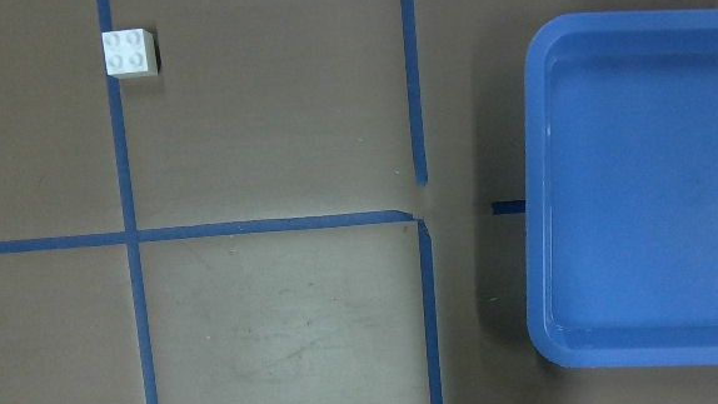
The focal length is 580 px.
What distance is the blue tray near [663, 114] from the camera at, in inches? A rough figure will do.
About 18 inches.

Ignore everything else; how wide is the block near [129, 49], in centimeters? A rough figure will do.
About 4 centimeters.

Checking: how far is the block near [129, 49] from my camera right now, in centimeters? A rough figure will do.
About 44 centimeters.

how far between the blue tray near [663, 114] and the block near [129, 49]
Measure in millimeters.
About 419 millimeters.

